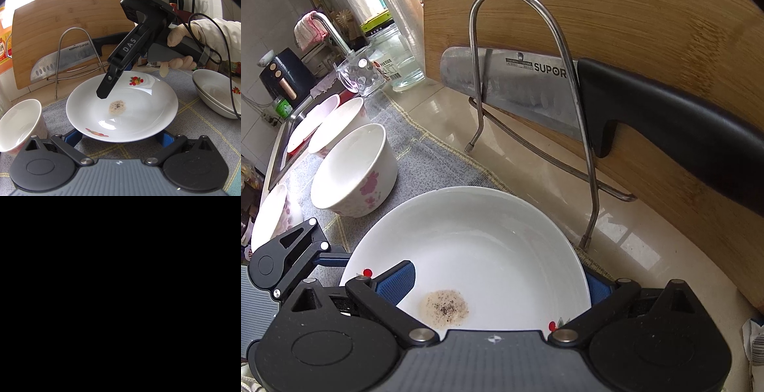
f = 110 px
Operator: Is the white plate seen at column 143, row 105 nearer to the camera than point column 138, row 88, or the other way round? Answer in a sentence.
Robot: Between point column 138, row 88 and the white plate seen at column 143, row 105, the one more in the foreground is the white plate seen at column 143, row 105.
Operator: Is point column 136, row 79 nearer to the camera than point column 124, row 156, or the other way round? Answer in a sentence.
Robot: Between point column 124, row 156 and point column 136, row 79, the one more in the foreground is point column 124, row 156.
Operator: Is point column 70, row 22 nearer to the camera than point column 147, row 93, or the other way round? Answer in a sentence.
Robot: Between point column 147, row 93 and point column 70, row 22, the one more in the foreground is point column 147, row 93.
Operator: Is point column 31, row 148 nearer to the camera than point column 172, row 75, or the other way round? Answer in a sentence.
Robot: Between point column 172, row 75 and point column 31, row 148, the one more in the foreground is point column 31, row 148.
